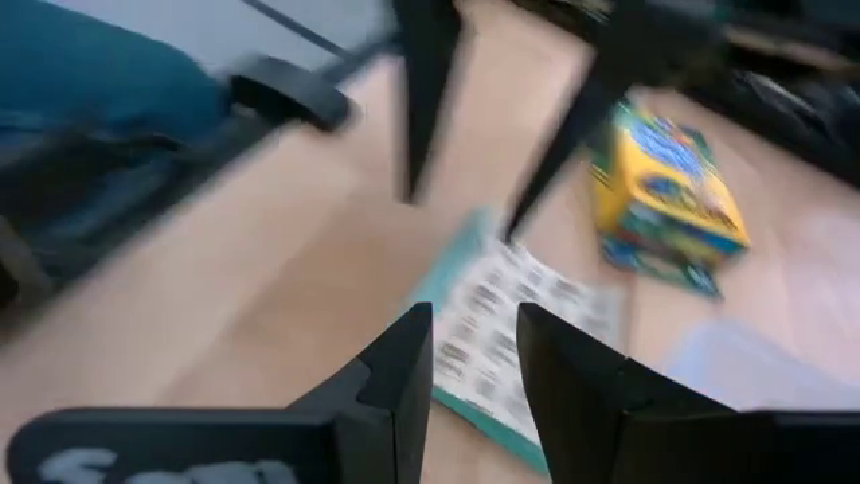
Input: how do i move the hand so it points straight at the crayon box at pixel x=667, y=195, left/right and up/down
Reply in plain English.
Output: 10.9 cm to the right and 0.1 cm up, roughly.
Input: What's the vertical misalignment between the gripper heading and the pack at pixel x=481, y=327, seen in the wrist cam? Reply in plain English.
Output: 3.4 cm down.
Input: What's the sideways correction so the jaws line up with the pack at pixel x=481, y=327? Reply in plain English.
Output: My estimate is 0.9 cm to the right.
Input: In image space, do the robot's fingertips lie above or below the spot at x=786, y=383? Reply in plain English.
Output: In the image, the robot's fingertips are above the spot at x=786, y=383.
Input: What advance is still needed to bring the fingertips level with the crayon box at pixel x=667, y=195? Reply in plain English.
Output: Approx. 12.0 cm.
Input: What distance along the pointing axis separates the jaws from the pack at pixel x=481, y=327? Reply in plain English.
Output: Still 5.2 cm.
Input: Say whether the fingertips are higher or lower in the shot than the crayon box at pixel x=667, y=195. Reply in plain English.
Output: The fingertips are lower in the shot.
